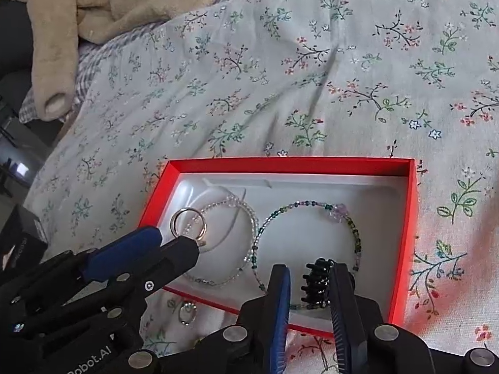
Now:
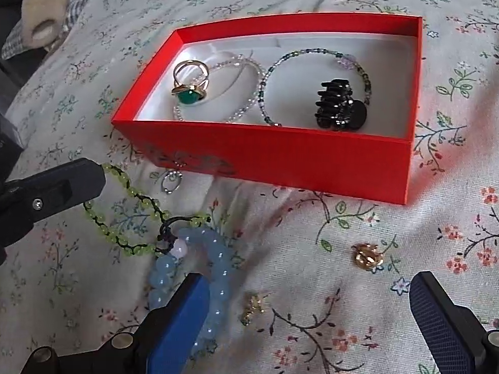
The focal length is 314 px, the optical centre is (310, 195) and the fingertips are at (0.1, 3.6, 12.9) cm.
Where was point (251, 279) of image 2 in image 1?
out of view
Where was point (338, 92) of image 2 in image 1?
[322, 277]
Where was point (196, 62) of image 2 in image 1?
[192, 209]
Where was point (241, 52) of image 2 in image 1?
[234, 190]
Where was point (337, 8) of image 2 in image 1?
[333, 112]
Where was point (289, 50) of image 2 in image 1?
[280, 201]
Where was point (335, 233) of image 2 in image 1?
out of view
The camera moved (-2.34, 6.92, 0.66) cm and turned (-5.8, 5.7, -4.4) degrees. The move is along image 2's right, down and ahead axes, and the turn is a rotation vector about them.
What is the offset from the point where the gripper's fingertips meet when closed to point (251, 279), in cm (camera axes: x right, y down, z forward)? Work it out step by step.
Match in image 1: out of view, so can't triangulate
Depth ≈ 15.7 cm
Right of the camera ≈ -3.1 cm
Down from the camera ≈ 4.4 cm
From the fingertips = (right, down, depth) − fingertips = (-3.1, 4.4, 15.7) − (0.1, 3.6, 12.9) = (-3.2, 0.8, 2.8) cm
If I closed now, would that point be between the fingertips? no
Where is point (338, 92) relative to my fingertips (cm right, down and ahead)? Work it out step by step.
Match in image 1: (322, 277)
Lens distortion: small
Without the rotation = (322, 277) rotated by (5.8, -5.7, 4.4) degrees = (286, 243)
Disparity in y = 243 − 92 = 151 px
Pixels from centre = 243 − 195 = 48 px
Depth = (focal length × move down − pixels from centre × move ahead) / disparity = (314 × 6.92 − 48 × 0.66) / 151 = (2172.88 − 31.68) / 151 = 2141.2 / 151 = 14.2 cm
Right of the camera ≈ 1.3 cm
Down from the camera ≈ -4.9 cm
From the fingertips = (right, down, depth) − fingertips = (1.3, -4.9, 14.2) − (0.1, 3.6, 12.9) = (1.2, -8.5, 1.3) cm
If I closed now, would that point be between the fingertips? no
